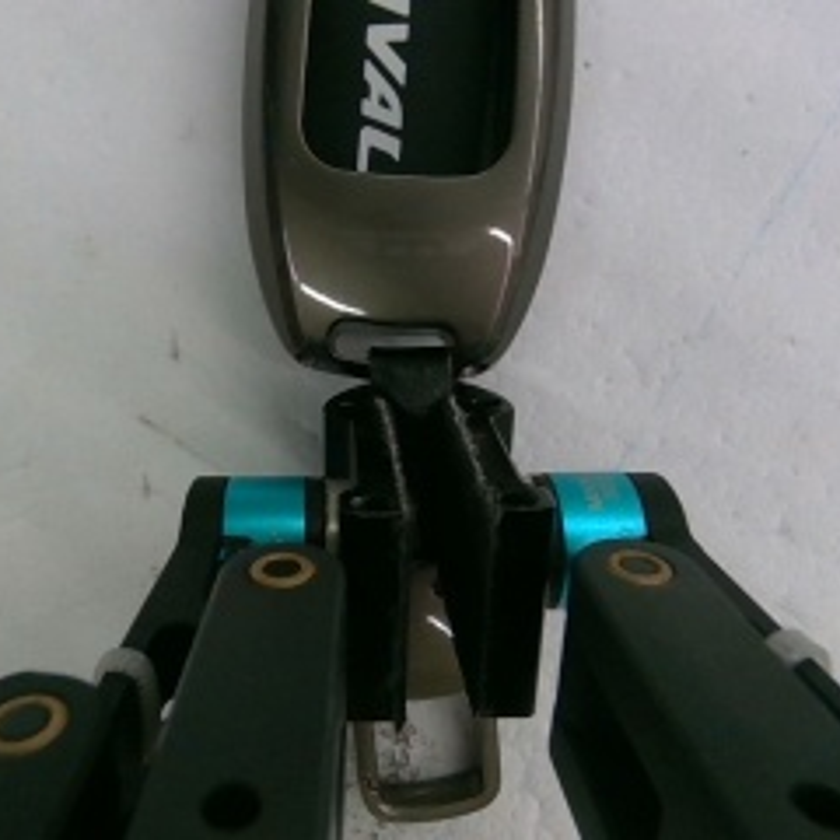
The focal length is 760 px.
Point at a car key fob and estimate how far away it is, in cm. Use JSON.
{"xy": [407, 92], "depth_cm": 8.2}
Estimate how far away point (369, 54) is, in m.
0.081
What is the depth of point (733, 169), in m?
0.107
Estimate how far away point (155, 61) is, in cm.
10.8
